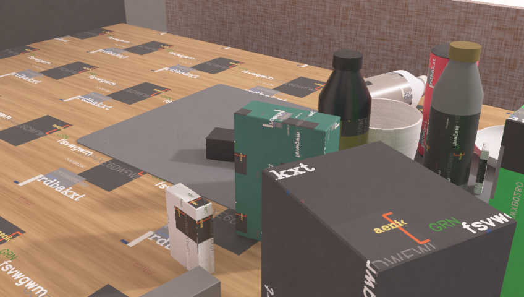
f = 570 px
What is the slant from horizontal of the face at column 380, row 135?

90°

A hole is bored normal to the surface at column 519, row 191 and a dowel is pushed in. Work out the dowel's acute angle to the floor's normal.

90°

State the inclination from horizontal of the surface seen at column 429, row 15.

90°

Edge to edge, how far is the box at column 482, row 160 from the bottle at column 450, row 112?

0.3 in

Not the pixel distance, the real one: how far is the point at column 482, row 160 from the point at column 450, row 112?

2.8 in

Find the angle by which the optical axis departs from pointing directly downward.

64°

